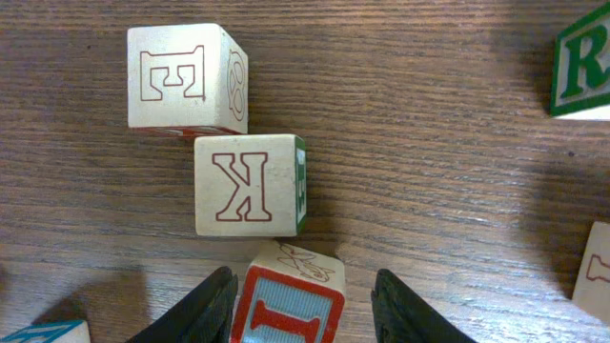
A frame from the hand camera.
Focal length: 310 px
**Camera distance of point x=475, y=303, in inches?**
4.4

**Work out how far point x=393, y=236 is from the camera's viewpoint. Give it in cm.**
11.6

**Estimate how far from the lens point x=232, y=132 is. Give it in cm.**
10.7

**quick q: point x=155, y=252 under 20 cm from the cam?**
yes

